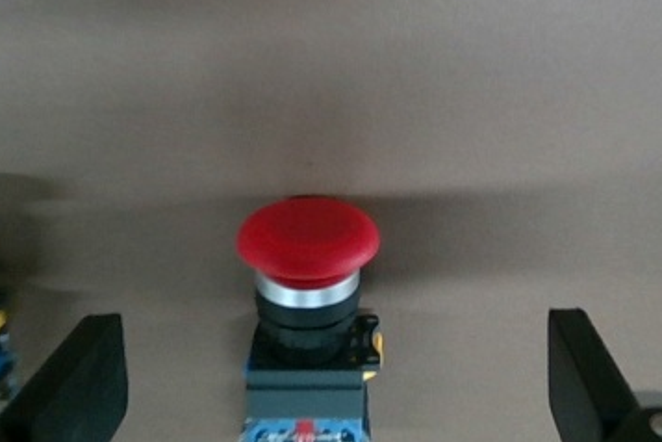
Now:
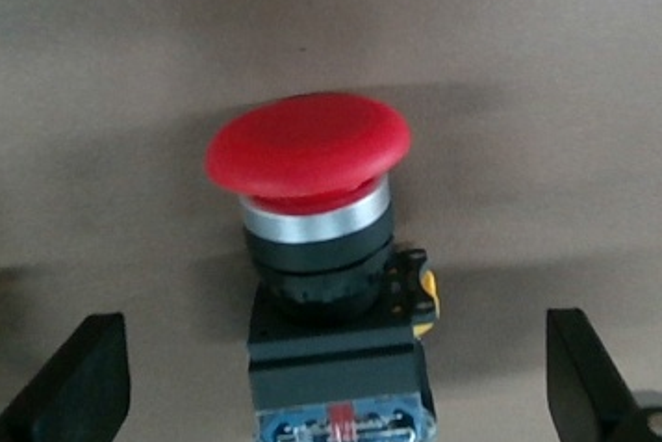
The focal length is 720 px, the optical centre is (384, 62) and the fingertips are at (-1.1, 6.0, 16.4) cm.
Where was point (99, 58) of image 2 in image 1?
[164, 151]
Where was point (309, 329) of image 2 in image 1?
[290, 366]
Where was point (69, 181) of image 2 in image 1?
[129, 234]
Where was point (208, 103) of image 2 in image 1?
[238, 192]
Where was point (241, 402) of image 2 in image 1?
[237, 411]
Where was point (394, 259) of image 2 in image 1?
[355, 322]
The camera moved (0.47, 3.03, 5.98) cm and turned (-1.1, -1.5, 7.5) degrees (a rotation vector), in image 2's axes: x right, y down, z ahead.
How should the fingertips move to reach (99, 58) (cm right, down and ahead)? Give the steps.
In image 1: (164, 151)
Lens distortion: small
Corrected for the turn = (164, 151) rotated by (1.1, 1.5, -7.5) degrees = (197, 163)
Disparity in y = 163 - 58 = 105 px
Pixels from centre = 163 - 62 = 101 px
Depth = (focal length * move down - pixels from centre * move ahead) / disparity = (720 * 3.03 - 101 * 5.98) / 105 = (2181.6 - 603.98) / 105 = 1577.62 / 105 = 15.0 cm
Right of the camera = (x - centre x) * depth / focal length = (99 - 384) * 15.0 / 720 = -5.9 cm
Down from the camera = (y - centre y) * depth / focal length = (58 - 62) * 15.0 / 720 = -0.1 cm
From the fingertips = (right, down, depth) - fingertips = (-5.9, -0.1, 15.0) - (-1.1, 6.0, 16.4) = (-4.8, -6.1, -1.4) cm
Between the fingers? no
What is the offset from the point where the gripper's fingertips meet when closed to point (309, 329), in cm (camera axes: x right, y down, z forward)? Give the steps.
In image 1: (290, 366)
Lens distortion: small
Corrected for the turn = (290, 366) rotated by (1.1, 1.5, -7.5) degrees = (349, 357)
Disparity in x = 349 - 309 = 40 px
Pixels from centre = 349 - 384 = -35 px
Depth = (focal length * move right - pixels from centre * move ahead) / disparity = (720 * 0.47 - (-35) * 5.98) / 40 = (338.4 - (-209.3)) / 40 = 547.7 / 40 = 13.7 cm
Right of the camera = (x - centre x) * depth / focal length = (309 - 384) * 13.7 / 720 = -1.4 cm
Down from the camera = (y - centre y) * depth / focal length = (329 - 62) * 13.7 / 720 = 5.1 cm
From the fingertips = (right, down, depth) - fingertips = (-1.4, 5.1, 13.7) - (-1.1, 6.0, 16.4) = (-0.3, -0.9, -2.7) cm
Between the fingers? maybe
